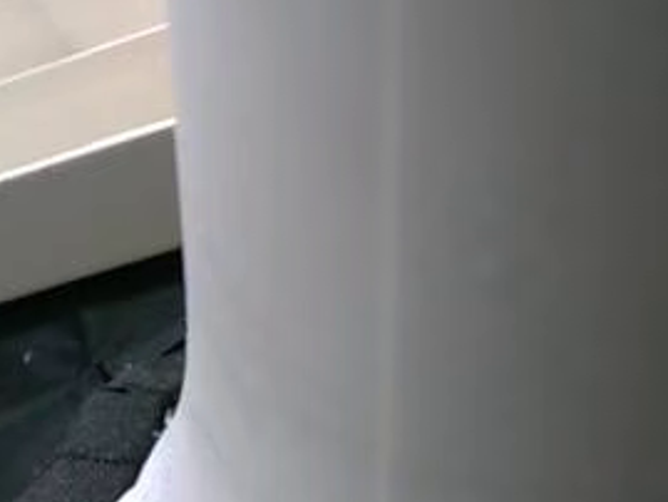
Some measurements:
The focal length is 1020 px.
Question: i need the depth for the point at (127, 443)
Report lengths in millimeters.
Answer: 82

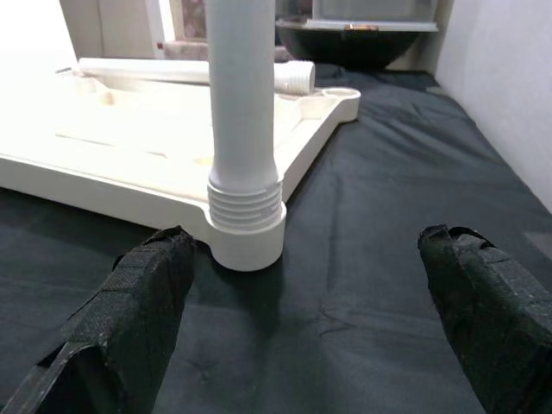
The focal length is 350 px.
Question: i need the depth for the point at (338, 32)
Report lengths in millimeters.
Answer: 724

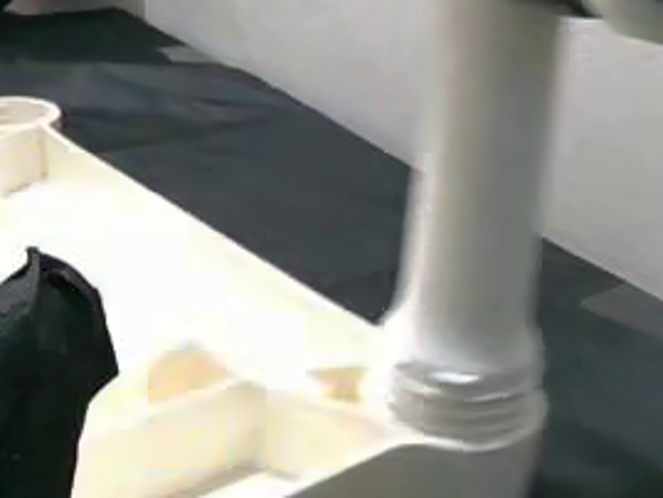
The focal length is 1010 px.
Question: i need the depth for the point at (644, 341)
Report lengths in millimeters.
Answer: 429

